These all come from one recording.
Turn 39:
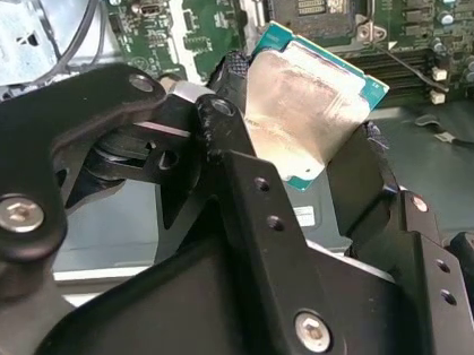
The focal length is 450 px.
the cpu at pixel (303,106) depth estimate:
138 millimetres
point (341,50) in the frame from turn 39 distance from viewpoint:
316 millimetres
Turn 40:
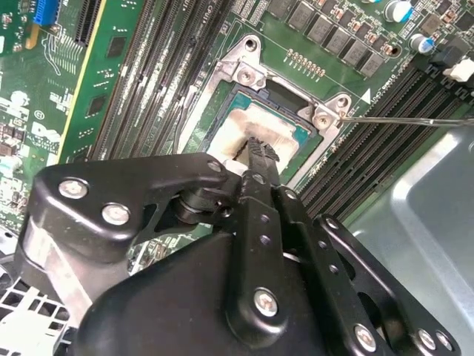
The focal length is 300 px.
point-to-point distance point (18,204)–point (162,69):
141 millimetres
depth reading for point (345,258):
109 millimetres
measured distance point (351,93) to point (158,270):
132 millimetres
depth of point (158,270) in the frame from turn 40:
64 millimetres
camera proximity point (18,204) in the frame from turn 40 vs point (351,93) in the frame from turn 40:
point (351,93) in the frame from turn 40
